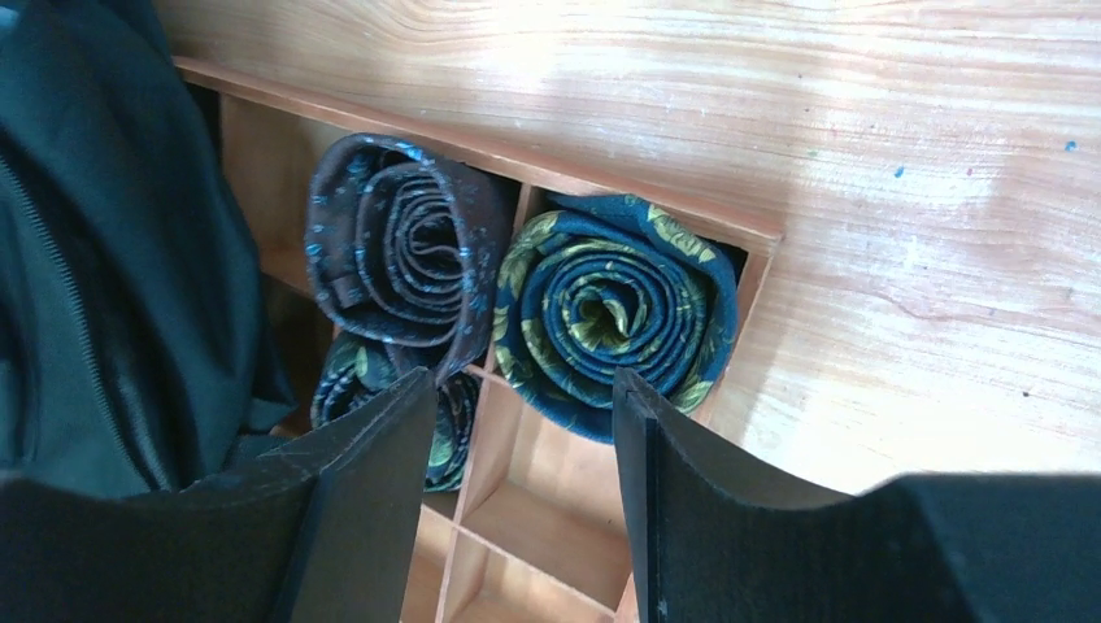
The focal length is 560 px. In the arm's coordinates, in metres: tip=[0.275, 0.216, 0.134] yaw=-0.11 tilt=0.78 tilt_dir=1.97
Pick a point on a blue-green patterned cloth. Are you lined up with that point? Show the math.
Blue-green patterned cloth: at (617, 286)
Where the gripper would land if it went straight down: (617, 322)
Gap right in the picture ≈ 0.000 m
Gap up in the picture ≈ 0.013 m
Picture right, in the arm's axes = (cos(yaw), sin(yaw)) = (cos(-0.11), sin(-0.11)) = (0.994, -0.110)
Picture up, in the arm's axes = (-sin(yaw), cos(yaw)) = (0.110, 0.994)
Move = gap right × picture right + gap up × picture up = 0.000 × (0.994, -0.110) + 0.013 × (0.110, 0.994) = (0.001, 0.013) m
Target = tip + move = (0.275, 0.216) + (0.001, 0.013) = (0.276, 0.229) m
Distance to move = √(0.001² + 0.013²) = 0.013 m
Lined up (within 0.02 m)? 0.013 < 0.02, so yes
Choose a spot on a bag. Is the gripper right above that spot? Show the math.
Bag: at (147, 388)
Where the gripper would land if it went straight down: (617, 322)
Gap right in the picture ≈ -0.144 m
Gap up in the picture ≈ -0.020 m
Picture right, in the arm's axes = (cos(yaw), sin(yaw)) = (cos(-0.11), sin(-0.11)) = (0.994, -0.110)
Picture up, in the arm's axes = (-sin(yaw), cos(yaw)) = (0.110, 0.994)
Move = gap right × picture right + gap up × picture up = -0.144 × (0.994, -0.110) + (-0.020) × (0.110, 0.994) = (-0.145, -0.004) m
Target = tip + move = (0.275, 0.216) + (-0.145, -0.004) = (0.130, 0.212) m
Distance to move = √((-0.145)² + (-0.004)²) = 0.145 m
Lined up (within 0.02 m)? 0.145 ≥ 0.02, so no
